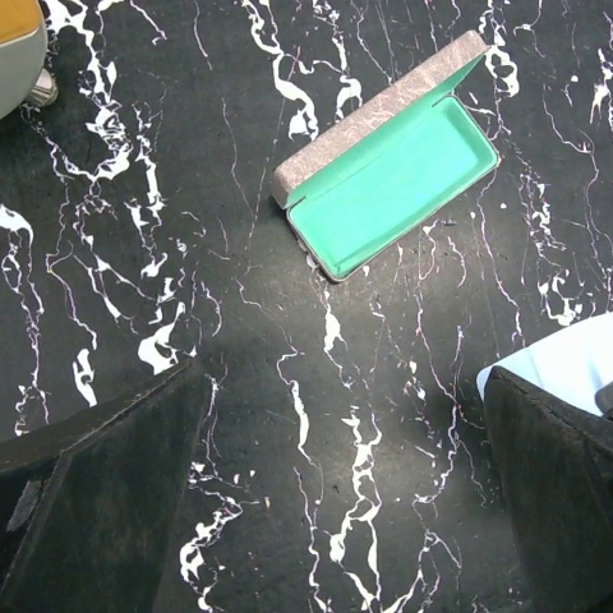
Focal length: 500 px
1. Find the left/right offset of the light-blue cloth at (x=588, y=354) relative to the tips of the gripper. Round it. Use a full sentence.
The horizontal offset in the image from the tool tip to the light-blue cloth is 0.20 meters to the right.
